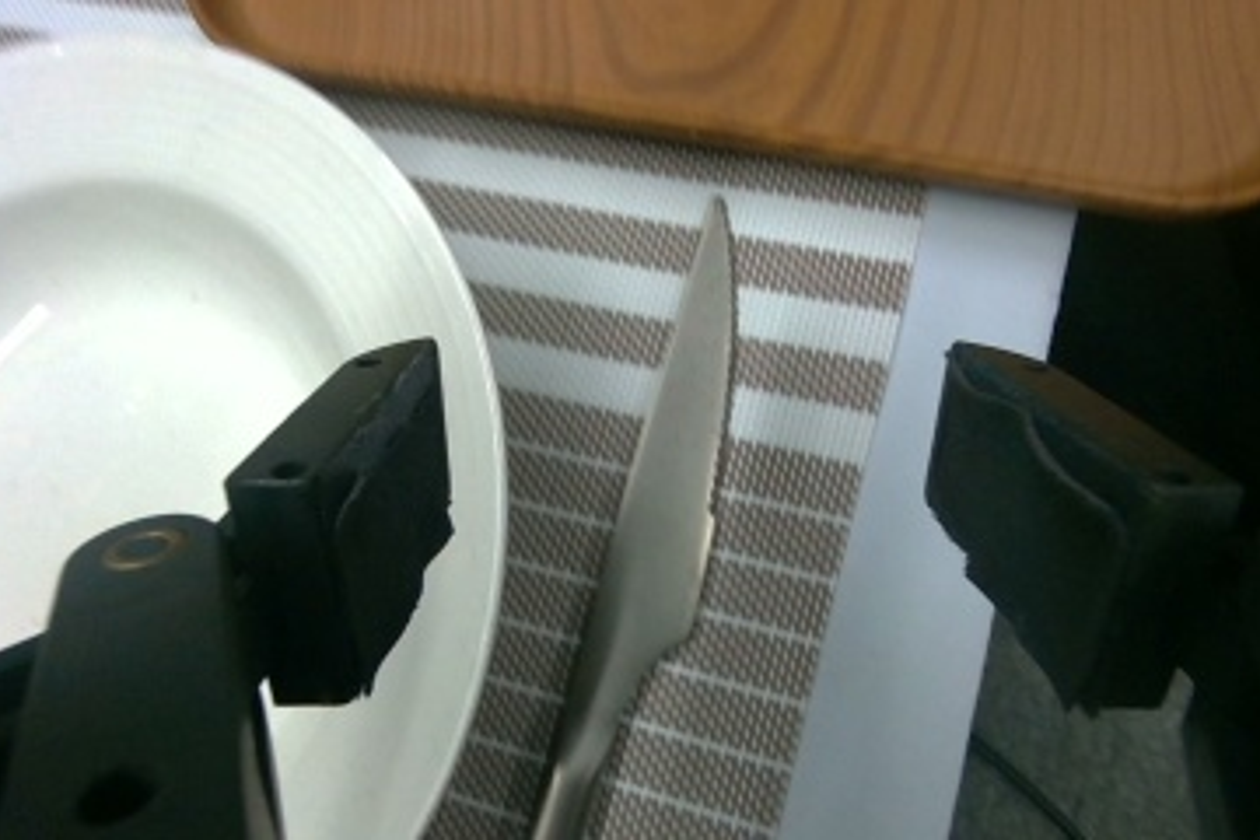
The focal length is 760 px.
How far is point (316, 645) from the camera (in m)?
0.07
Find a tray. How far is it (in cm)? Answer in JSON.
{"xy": [806, 71], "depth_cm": 17.3}
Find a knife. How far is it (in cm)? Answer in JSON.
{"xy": [666, 509], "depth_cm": 16.3}
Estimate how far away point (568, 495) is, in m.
0.17
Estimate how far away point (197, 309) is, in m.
0.18
